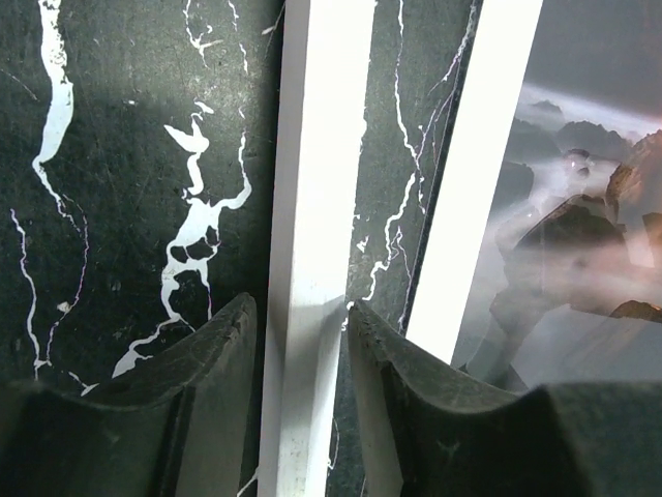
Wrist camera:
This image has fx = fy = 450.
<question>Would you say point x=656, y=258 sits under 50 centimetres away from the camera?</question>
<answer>Yes</answer>
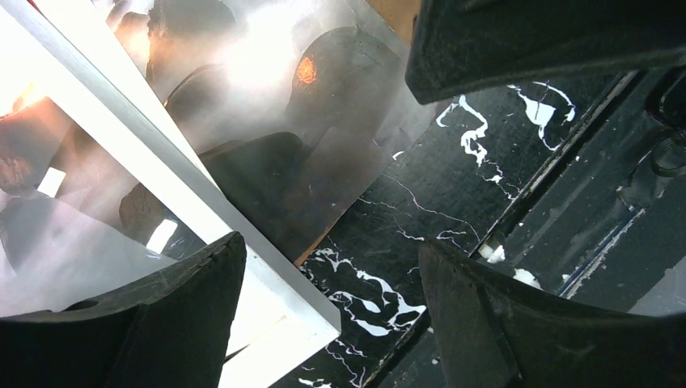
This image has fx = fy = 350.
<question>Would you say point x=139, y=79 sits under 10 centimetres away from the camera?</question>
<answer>No</answer>
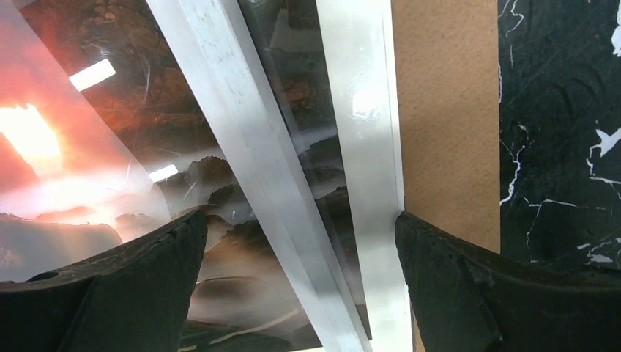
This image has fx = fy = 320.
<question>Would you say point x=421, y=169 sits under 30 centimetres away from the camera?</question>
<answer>Yes</answer>
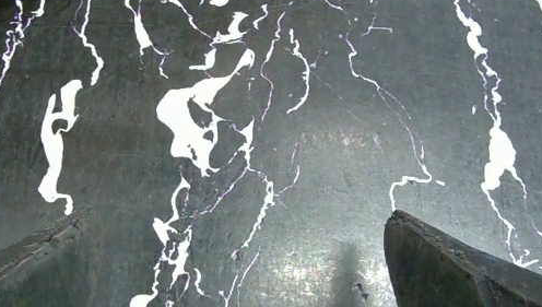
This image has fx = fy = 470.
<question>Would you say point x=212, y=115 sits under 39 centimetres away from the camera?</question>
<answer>Yes</answer>
